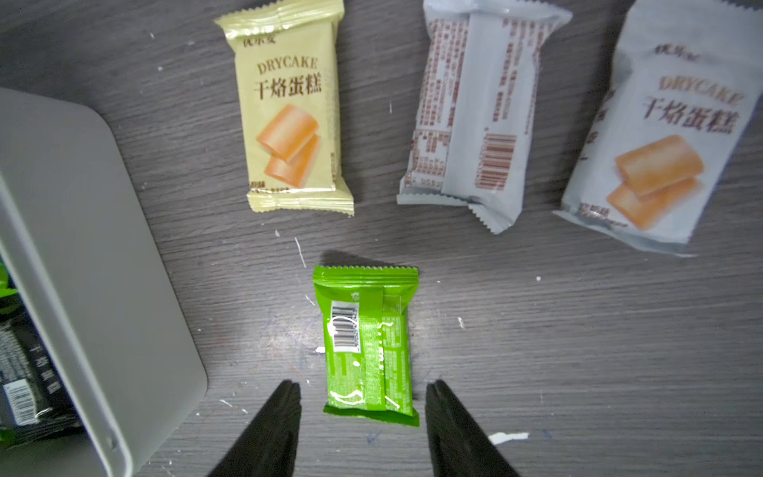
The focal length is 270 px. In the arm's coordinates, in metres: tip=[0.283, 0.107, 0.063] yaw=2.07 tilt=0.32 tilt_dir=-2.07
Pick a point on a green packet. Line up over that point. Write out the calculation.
Green packet: at (364, 295)
Going straight down, the gripper lands at: (387, 331)
Offset right in the image ≈ -0.013 m
Offset up in the image ≈ 0.015 m
Image right, in the arm's axes = (cos(yaw), sin(yaw)) = (cos(2.07), sin(2.07)) = (-0.479, 0.878)
Image up, in the arm's axes = (-sin(yaw), cos(yaw)) = (-0.878, -0.479)
Move = offset right × image right + offset up × image up = -0.013 × (-0.479, 0.878) + 0.015 × (-0.878, -0.479) = (-0.007, -0.019) m
Goal = tip + move = (0.283, 0.107) + (-0.007, -0.019) = (0.276, 0.088) m
Length of the move = √((-0.007)² + (-0.019)²) = 0.02025 m
Lined up before moving (within 0.02 m)? 0.02025 ≥ 0.02, so no
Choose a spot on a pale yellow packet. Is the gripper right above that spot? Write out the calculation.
Pale yellow packet: at (282, 37)
Going straight down, the gripper lands at: (387, 331)
Offset right in the image ≈ -0.047 m
Offset up in the image ≈ 0.125 m
Image right, in the arm's axes = (cos(yaw), sin(yaw)) = (cos(2.07), sin(2.07)) = (-0.479, 0.878)
Image up, in the arm's axes = (-sin(yaw), cos(yaw)) = (-0.878, -0.479)
Move = offset right × image right + offset up × image up = -0.047 × (-0.479, 0.878) + 0.125 × (-0.878, -0.479) = (-0.087, -0.101) m
Goal = tip + move = (0.283, 0.107) + (-0.087, -0.101) = (0.196, 0.006) m
Length of the move = √((-0.087)² + (-0.101)²) = 0.133 m
Lined up (within 0.02 m)? 0.133 ≥ 0.02, so no
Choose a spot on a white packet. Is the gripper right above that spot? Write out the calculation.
White packet: at (676, 110)
Going straight down, the gripper lands at: (387, 331)
Offset right in the image ≈ 0.107 m
Offset up in the image ≈ 0.093 m
Image right, in the arm's axes = (cos(yaw), sin(yaw)) = (cos(2.07), sin(2.07)) = (-0.479, 0.878)
Image up, in the arm's axes = (-sin(yaw), cos(yaw)) = (-0.878, -0.479)
Move = offset right × image right + offset up × image up = 0.107 × (-0.479, 0.878) + 0.093 × (-0.878, -0.479) = (-0.133, 0.049) m
Goal = tip + move = (0.283, 0.107) + (-0.133, 0.049) = (0.150, 0.156) m
Length of the move = √((-0.133)² + 0.049²) = 0.142 m
Lined up (within 0.02 m)? 0.142 ≥ 0.02, so no
